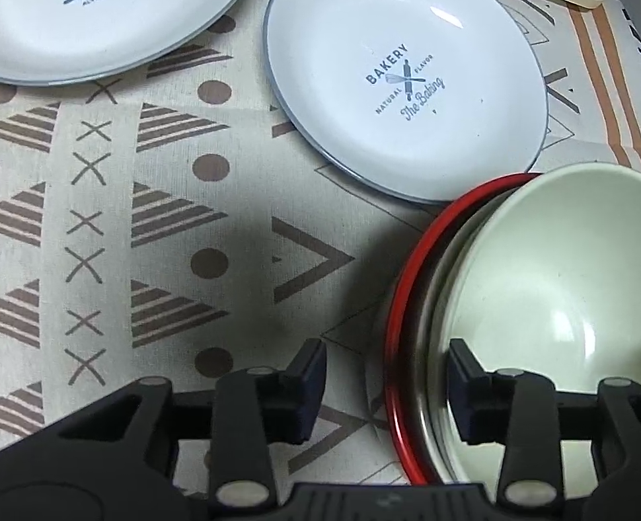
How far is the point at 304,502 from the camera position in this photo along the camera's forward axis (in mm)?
61

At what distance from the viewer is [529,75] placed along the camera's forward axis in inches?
10.51

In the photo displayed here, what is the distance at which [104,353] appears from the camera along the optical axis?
20.5 cm

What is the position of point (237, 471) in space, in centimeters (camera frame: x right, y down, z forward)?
(-1.3, 3.2, 6.9)

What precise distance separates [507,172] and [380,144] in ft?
0.236

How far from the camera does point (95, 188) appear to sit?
215 millimetres

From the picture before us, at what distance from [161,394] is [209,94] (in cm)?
18.7

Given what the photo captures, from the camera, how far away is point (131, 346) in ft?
0.686

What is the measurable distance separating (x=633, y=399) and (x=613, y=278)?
129 millimetres

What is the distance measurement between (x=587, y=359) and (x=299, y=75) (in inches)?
7.93

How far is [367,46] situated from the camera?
26.6 centimetres

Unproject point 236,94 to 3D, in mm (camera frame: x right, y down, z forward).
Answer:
(-46, -85, 245)

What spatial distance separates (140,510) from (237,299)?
0.170m

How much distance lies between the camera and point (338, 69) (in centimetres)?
25.9

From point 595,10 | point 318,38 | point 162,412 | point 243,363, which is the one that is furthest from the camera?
point 595,10

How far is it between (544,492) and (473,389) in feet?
0.158

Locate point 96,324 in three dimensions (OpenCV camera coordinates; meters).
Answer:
(-0.102, 0.029, 0.206)

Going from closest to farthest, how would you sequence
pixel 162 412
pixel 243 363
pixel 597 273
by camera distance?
pixel 162 412
pixel 597 273
pixel 243 363

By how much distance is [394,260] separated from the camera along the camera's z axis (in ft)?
0.821

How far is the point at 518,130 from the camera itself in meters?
0.263

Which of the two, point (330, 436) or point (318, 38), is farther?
point (318, 38)

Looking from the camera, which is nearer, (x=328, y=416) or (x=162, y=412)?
(x=162, y=412)
